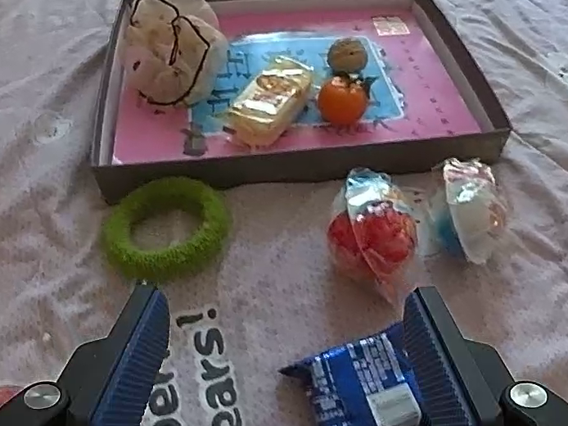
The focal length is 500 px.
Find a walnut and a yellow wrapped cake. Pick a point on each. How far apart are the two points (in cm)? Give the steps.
Walnut: pixel (347, 52), depth ≈ 39.7 cm
Yellow wrapped cake: pixel (269, 103), depth ≈ 35.0 cm
Gap in the image plane ≈ 7.6 cm
Depth gap = 39.7 − 35.0 = 4.7 cm
Total distance = √(gap in the image plane² + depth gap²) = √(7.6² + 4.7²) = 8.9 cm
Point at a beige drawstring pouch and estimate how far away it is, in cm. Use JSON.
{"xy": [172, 46], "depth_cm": 37.4}
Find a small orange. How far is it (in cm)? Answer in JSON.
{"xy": [343, 99], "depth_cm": 35.8}
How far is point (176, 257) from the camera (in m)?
0.28
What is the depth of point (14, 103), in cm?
36.9
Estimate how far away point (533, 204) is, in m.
0.33
